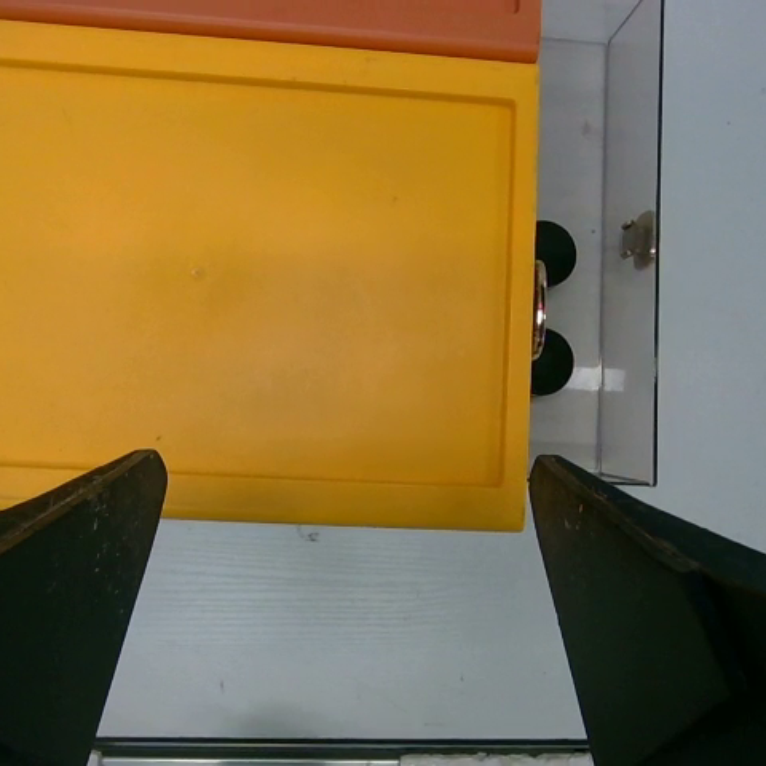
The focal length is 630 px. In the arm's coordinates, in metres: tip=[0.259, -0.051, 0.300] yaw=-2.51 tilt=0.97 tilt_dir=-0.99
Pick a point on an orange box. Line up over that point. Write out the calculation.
Orange box: at (498, 31)
Going straight down, the gripper lands at: (341, 459)
Gap right in the image ≈ 0.054 m
Gap up in the image ≈ 0.148 m
Image right, in the arm's axes = (cos(yaw), sin(yaw)) = (cos(-2.51), sin(-2.51)) = (-0.807, -0.590)
Image up, in the arm's axes = (-sin(yaw), cos(yaw)) = (0.590, -0.807)
Move = gap right * image right + gap up * image up = 0.054 * (-0.807, -0.590) + 0.148 * (0.590, -0.807) = (0.044, -0.151) m
Target = tip + move = (0.259, -0.051) + (0.044, -0.151) = (0.303, -0.202) m
Distance to move = sqrt(0.044^2 + (-0.151)^2) = 0.157 m
Already lined up (within 0.02 m)? 0.157 >= 0.02, so no
